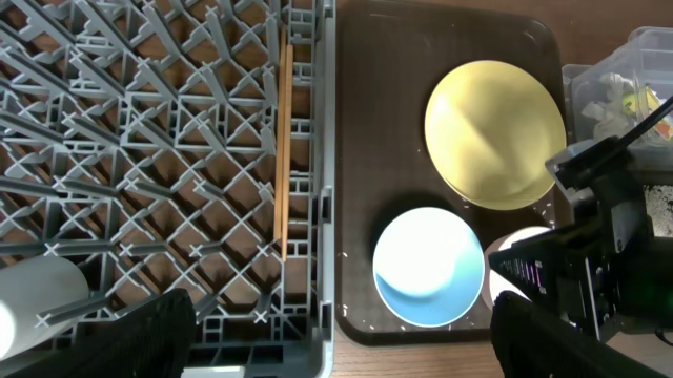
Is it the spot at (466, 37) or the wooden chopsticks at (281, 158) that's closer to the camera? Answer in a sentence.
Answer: The wooden chopsticks at (281, 158) are nearer.
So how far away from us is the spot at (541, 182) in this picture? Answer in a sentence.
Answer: It's roughly 42.4 cm from the lens.
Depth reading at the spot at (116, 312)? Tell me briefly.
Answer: 33.3 cm, roughly.
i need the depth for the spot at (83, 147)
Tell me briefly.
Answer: Looks like 34.5 cm.
